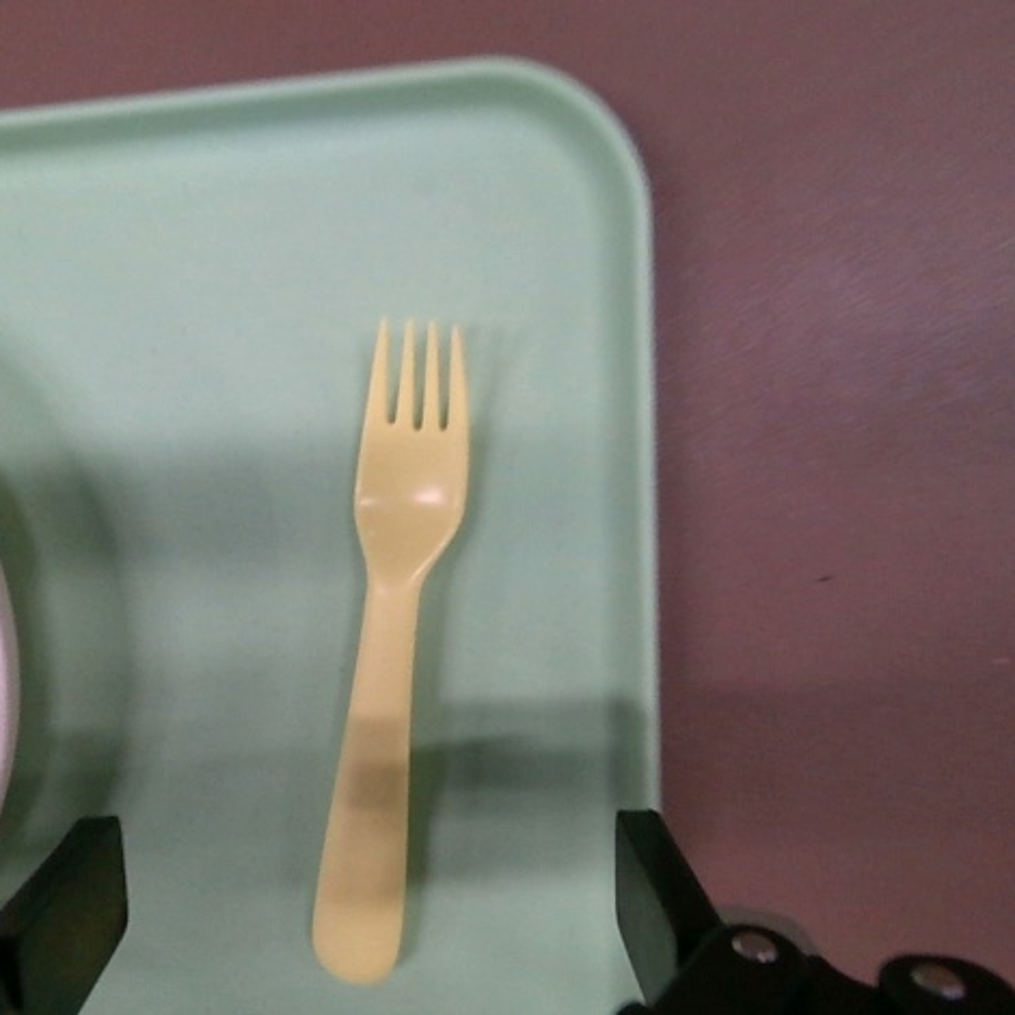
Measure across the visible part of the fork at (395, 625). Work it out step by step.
True size ≈ 15.7 cm
Edges: (356, 981), (429, 326)
Apparent size = sqrt((429 - 356)^2 + (981 - 326)^2) = 659 px
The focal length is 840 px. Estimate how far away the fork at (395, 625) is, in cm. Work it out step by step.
Depth = focal length * true size / apparent size = 840 * 15.7 / 659 = 20.0 cm
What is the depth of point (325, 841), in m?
0.198
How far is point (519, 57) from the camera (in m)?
0.180
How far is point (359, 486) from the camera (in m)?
0.188
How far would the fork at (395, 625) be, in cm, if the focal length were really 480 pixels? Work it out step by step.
Depth = focal length * true size / apparent size = 480 * 15.7 / 659 = 11.4 cm
